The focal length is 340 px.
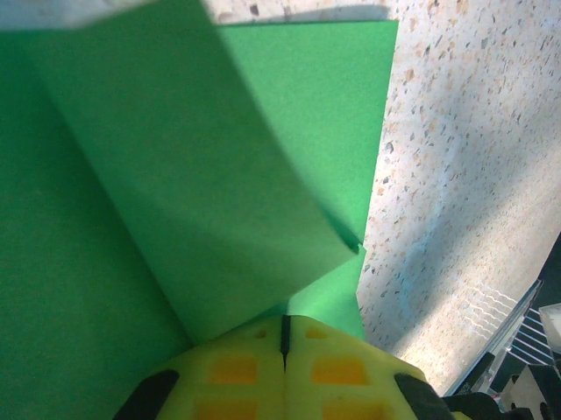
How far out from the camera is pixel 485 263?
23.9 cm

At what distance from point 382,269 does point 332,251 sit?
3.6 centimetres

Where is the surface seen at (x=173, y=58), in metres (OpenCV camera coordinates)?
(-0.015, -0.022, 0.049)

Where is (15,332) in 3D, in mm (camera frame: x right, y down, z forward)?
(-38, 18, 49)

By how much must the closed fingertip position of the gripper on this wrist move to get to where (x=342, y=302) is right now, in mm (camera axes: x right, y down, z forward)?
(19, -4, 19)

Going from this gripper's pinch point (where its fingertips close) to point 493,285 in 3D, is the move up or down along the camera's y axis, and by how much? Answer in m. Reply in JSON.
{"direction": "down", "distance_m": 0.032}

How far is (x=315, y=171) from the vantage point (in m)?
0.08

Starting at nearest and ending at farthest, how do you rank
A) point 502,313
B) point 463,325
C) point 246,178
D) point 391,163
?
point 246,178, point 391,163, point 463,325, point 502,313

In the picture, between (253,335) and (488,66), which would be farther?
(488,66)

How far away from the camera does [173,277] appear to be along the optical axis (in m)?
0.07

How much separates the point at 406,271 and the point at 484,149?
6.5 centimetres

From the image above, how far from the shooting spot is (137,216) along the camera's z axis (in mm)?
56

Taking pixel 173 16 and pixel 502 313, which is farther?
pixel 502 313

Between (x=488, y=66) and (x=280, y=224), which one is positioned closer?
(x=280, y=224)

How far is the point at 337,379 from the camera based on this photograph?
0.202 ft

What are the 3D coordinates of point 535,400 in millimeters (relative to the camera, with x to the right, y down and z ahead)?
(96, 72, 128)

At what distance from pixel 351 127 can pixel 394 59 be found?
0.02 metres

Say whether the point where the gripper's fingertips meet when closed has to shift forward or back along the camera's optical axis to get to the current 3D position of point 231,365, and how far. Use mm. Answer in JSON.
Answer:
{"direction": "back", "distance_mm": 27}

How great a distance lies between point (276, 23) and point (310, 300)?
0.237 ft

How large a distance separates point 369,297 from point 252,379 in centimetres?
7.7

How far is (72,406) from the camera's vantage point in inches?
2.37

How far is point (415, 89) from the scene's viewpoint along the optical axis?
9.4 centimetres

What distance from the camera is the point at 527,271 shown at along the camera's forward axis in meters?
0.41

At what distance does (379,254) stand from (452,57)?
0.07 m

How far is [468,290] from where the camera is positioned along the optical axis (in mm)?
237

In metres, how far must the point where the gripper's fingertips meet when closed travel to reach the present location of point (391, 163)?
0.06

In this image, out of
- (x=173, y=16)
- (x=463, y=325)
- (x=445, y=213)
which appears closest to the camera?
(x=173, y=16)
